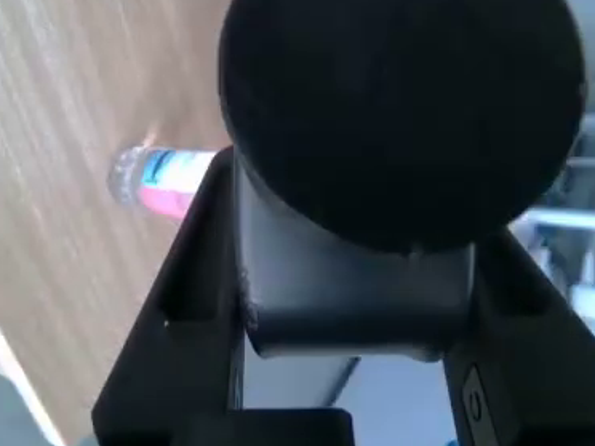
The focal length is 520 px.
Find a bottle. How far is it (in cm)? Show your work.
Location: (159, 173)
Endpoints: (150, 208), (166, 149)
Apparent size = sqrt((166 - 150)^2 + (208 - 149)^2) = 61 px
Real size: about 4.8 cm
Distance from the camera = focal length * real size / apparent size = 520 * 4.8 / 61 = 40.9 cm
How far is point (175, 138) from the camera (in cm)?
51.6
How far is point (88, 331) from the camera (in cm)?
44.6
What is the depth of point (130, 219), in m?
0.474
